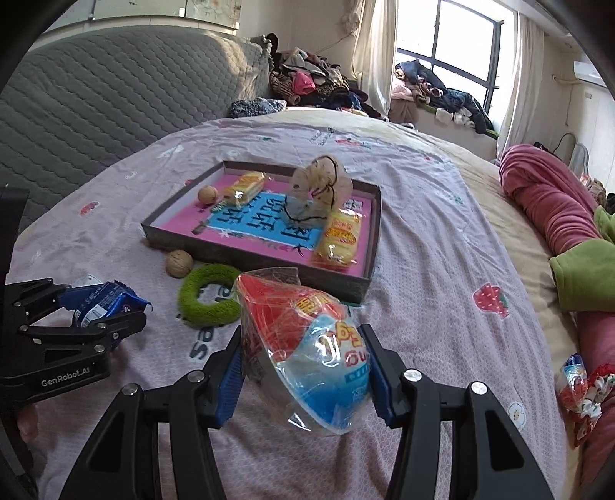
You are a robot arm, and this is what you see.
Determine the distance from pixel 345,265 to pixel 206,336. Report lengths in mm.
152 mm

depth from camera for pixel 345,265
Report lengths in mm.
241 mm

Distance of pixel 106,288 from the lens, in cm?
15.0 cm

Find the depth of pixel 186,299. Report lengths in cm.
19.9 cm

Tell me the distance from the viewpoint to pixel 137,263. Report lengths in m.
0.249 m

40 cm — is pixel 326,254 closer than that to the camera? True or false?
true

